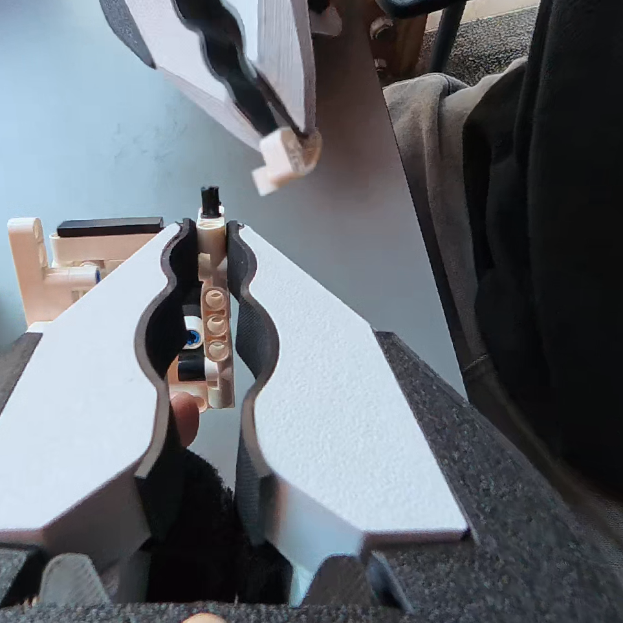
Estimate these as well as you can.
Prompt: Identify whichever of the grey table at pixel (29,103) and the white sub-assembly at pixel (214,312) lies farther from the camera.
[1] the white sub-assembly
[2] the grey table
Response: 2

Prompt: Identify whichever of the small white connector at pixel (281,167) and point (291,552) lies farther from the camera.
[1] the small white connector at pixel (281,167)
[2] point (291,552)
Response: 1

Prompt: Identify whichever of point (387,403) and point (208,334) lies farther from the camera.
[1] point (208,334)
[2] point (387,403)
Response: 1

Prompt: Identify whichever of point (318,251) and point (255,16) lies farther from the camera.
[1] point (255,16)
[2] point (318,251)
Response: 2

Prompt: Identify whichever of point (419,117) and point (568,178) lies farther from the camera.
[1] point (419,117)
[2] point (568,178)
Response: 1

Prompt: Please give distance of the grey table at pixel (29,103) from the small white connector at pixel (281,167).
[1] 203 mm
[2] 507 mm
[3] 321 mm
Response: 1

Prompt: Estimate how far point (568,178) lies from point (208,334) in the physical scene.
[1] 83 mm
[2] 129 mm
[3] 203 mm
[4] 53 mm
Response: 3

